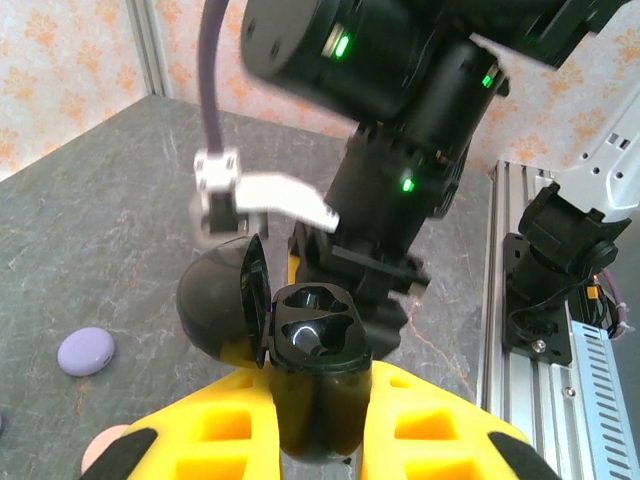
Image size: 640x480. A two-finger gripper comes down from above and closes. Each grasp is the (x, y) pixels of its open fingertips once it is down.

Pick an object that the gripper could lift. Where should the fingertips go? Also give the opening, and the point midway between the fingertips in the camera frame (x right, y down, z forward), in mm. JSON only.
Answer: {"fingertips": [[52, 378], [123, 335]], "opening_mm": 70, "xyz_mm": [-224, 114, 387]}

